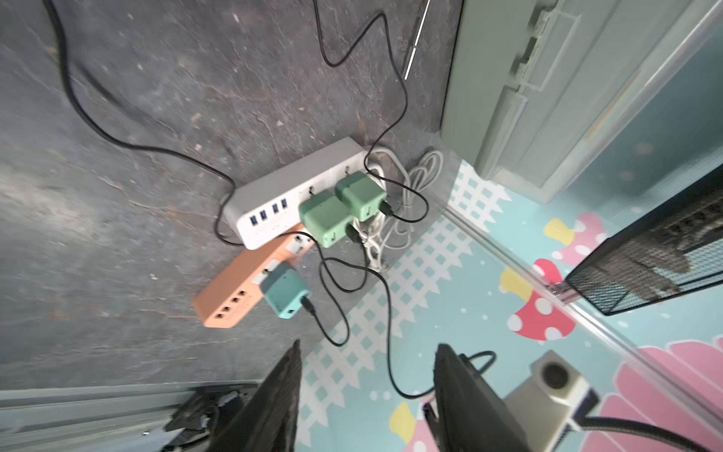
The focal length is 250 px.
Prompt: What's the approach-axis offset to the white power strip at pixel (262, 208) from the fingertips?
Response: 145 mm

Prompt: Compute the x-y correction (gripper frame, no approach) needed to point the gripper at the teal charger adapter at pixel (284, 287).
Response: 89 mm left and 103 mm down

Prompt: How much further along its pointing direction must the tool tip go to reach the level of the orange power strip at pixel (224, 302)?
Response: 139 mm

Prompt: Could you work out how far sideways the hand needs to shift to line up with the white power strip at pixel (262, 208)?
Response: 92 mm left

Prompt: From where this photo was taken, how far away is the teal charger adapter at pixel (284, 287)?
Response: 282 mm

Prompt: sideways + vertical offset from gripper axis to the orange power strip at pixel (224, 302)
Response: 148 mm left and 106 mm down

